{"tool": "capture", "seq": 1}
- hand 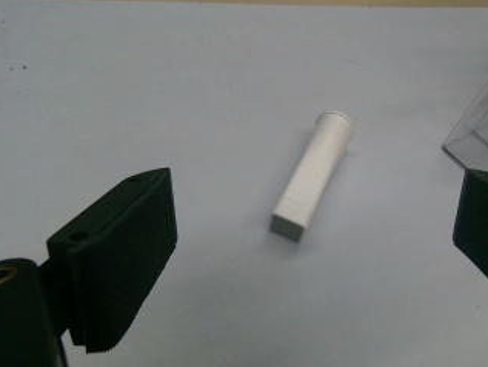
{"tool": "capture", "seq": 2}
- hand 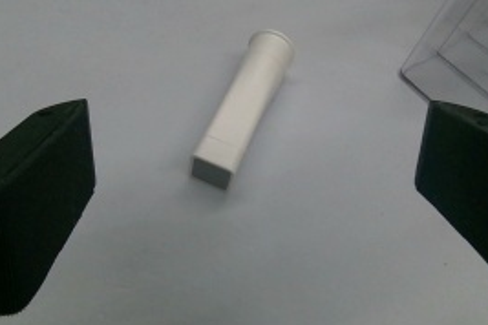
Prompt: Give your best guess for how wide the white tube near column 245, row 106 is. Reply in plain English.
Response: In reality, the white tube near column 245, row 106 is 20 millimeters wide.

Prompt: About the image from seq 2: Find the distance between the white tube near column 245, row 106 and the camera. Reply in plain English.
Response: The depth of the white tube near column 245, row 106 is 185 millimeters.

